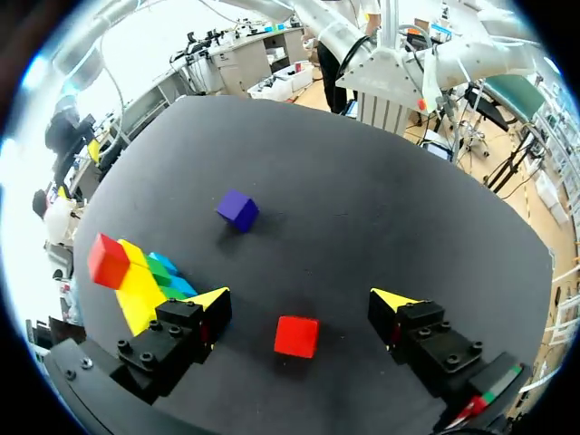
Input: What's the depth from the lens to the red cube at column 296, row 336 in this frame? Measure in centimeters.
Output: 12.6 cm
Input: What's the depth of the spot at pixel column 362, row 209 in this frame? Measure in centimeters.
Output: 20.0 cm
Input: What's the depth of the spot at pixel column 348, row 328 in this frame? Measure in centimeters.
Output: 14.8 cm
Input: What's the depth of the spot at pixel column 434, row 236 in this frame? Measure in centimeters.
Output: 17.2 cm
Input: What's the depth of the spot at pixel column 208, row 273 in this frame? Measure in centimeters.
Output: 19.1 cm
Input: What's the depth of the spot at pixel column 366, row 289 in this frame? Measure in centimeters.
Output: 16.2 cm
